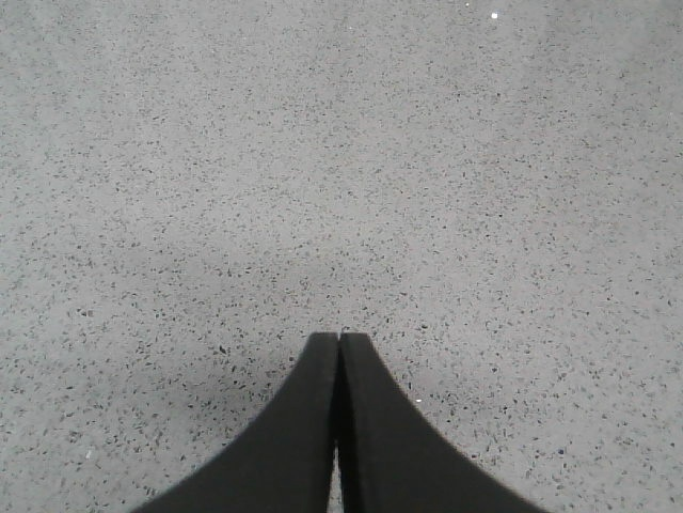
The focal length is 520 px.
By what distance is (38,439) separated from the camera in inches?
10.71

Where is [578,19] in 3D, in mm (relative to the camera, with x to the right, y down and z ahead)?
(219, -203, 481)

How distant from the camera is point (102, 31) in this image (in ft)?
1.484

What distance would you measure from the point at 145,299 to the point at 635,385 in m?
0.286

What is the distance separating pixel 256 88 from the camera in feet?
1.381

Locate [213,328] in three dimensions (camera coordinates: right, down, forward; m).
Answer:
(-0.072, 0.049, 0.307)

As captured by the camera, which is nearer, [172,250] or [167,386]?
[167,386]

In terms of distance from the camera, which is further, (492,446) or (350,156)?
(350,156)

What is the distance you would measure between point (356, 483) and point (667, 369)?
29.9 cm

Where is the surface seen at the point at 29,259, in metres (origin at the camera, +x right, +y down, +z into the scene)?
(-0.192, 0.009, 0.329)

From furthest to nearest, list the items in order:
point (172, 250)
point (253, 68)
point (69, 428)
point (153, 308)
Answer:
1. point (253, 68)
2. point (172, 250)
3. point (153, 308)
4. point (69, 428)

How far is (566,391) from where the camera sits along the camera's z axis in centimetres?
29.4

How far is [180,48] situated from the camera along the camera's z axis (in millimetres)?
443

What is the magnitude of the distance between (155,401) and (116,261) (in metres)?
0.096

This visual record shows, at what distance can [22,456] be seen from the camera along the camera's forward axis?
0.267 m

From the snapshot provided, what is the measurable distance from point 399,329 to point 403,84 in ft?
0.705

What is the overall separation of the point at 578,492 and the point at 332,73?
33.7 cm

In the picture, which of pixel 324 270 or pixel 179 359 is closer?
pixel 179 359

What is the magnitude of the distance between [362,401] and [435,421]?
0.706 feet

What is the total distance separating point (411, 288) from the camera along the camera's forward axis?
0.326 meters

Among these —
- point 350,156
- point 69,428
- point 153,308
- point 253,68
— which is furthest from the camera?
point 253,68

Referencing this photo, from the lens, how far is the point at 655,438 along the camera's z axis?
0.922 feet

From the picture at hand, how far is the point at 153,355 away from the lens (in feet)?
0.977
